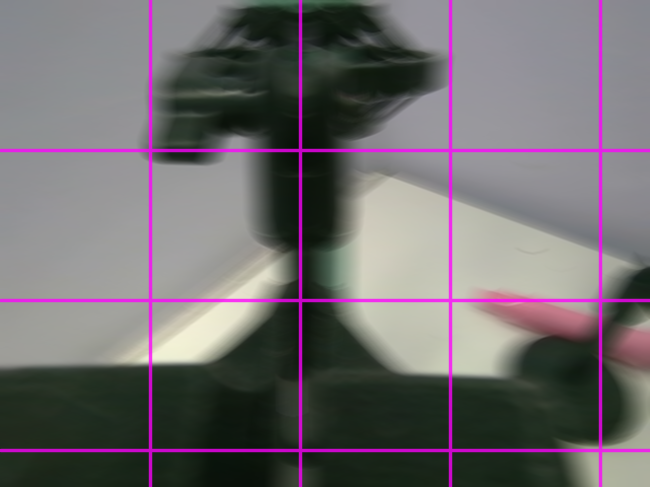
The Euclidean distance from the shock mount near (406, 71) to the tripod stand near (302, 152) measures 54 mm.
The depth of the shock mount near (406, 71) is 117 mm.
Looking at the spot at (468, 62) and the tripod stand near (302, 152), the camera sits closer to the tripod stand near (302, 152).
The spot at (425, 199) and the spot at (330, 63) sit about 585 mm from each other.
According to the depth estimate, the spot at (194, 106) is 87 mm from the camera.
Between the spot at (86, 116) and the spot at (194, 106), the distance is 277 mm.
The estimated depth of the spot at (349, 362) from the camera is 80 mm.
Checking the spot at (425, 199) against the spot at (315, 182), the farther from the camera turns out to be the spot at (425, 199).
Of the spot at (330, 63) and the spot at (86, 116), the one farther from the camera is the spot at (86, 116).
